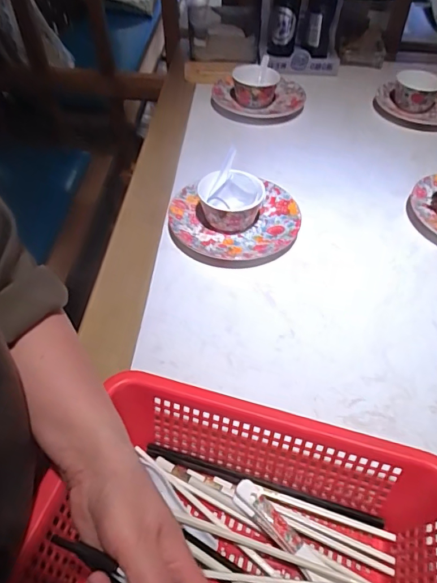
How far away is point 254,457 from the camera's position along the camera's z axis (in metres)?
0.437

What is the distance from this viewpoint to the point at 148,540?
0.877 ft

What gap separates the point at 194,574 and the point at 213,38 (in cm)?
125.5

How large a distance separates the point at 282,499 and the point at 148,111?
2574mm

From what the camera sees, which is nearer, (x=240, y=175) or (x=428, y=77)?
(x=240, y=175)

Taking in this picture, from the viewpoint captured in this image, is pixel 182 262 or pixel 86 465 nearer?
pixel 86 465

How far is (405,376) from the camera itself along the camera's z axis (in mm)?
540

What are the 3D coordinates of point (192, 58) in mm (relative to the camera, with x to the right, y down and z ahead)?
(-69, -631, 1208)

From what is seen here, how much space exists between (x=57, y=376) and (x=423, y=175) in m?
0.748

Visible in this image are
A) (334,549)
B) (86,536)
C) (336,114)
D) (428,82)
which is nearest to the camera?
(86,536)

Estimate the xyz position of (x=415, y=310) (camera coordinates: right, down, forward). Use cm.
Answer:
(27.8, 2.7, 60.8)

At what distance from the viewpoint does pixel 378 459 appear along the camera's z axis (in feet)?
1.249

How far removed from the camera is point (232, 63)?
112.9 centimetres

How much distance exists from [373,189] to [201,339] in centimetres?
47.3

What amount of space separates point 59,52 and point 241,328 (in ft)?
5.406

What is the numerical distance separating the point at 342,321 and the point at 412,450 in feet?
0.823

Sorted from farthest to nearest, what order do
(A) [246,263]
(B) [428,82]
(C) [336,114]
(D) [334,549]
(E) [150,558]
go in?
(C) [336,114] > (B) [428,82] > (A) [246,263] > (D) [334,549] > (E) [150,558]

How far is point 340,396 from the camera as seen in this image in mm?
522

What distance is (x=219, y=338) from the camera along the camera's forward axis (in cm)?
58.4

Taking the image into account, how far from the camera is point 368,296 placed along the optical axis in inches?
24.94

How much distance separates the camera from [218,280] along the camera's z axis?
0.649 m

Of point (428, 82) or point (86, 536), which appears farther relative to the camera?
point (428, 82)

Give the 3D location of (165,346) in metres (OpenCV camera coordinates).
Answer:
(-0.068, 0.073, 0.575)
